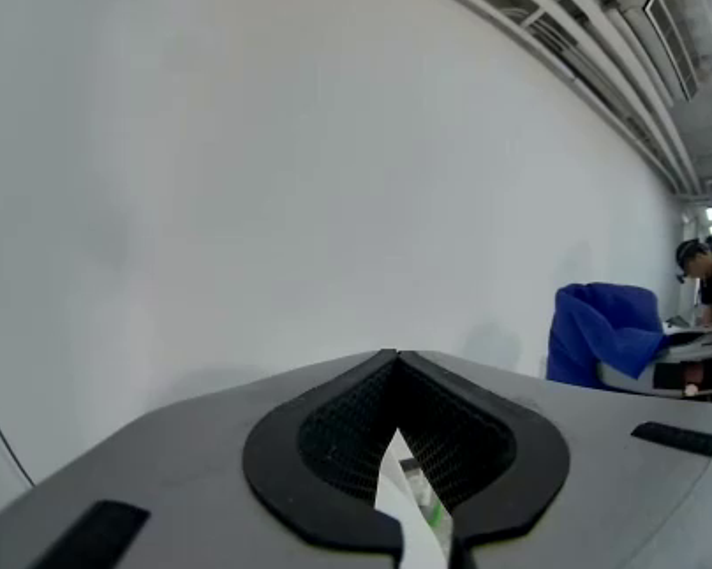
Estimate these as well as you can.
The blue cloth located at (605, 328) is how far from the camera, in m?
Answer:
0.145
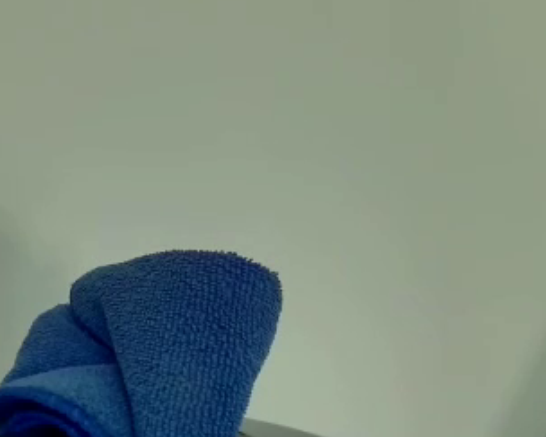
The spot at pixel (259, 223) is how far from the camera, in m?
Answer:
0.339
